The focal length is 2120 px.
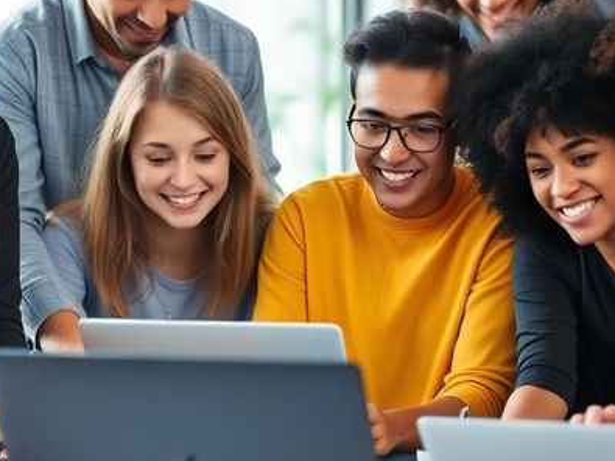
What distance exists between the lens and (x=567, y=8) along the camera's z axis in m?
3.16

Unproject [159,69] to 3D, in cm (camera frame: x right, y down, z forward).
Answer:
(-23, -25, 332)

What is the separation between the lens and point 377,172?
3223 mm

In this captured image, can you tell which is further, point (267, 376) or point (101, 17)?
point (101, 17)

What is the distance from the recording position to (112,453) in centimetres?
182

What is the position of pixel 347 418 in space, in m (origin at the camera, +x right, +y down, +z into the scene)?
(0.03, 0.15, 1.70)

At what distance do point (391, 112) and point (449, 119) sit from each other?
0.09 meters

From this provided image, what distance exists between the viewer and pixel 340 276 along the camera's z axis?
10.7ft

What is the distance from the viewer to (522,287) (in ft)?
9.98

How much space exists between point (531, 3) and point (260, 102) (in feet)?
1.77

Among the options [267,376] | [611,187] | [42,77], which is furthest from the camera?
[42,77]

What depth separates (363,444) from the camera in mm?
1698

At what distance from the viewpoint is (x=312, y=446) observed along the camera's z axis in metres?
1.72

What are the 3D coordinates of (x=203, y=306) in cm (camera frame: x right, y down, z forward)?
(-16, 12, 333)

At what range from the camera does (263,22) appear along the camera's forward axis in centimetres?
617

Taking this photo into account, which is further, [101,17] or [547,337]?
[101,17]

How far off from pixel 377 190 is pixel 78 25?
2.22 ft

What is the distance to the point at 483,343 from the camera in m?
3.10

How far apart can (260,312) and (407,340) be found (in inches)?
9.1

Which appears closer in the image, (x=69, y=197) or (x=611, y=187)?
(x=611, y=187)

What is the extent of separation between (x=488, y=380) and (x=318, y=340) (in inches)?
34.7

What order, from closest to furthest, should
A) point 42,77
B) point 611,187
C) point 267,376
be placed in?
point 267,376 → point 611,187 → point 42,77

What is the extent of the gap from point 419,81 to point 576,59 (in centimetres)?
30
